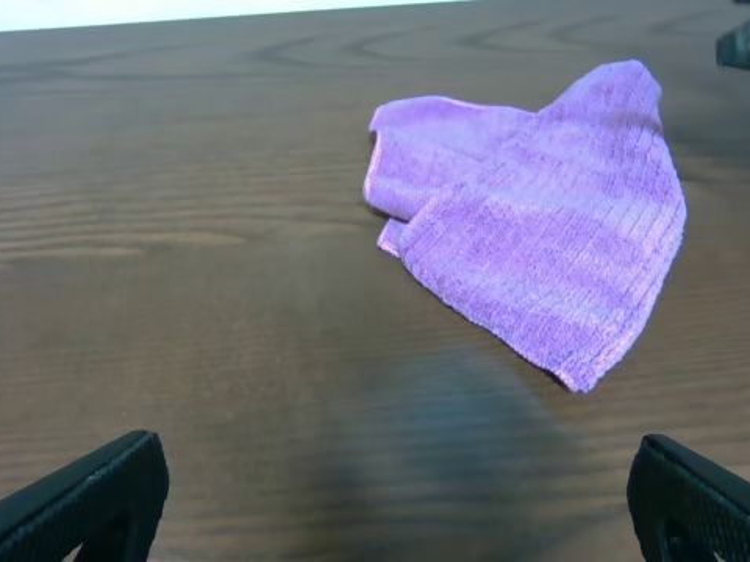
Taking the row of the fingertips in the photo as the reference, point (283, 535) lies below it.
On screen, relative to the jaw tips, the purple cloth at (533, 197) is higher.
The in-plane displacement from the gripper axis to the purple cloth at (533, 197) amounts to 9.2 cm to the right and 2.4 cm down.
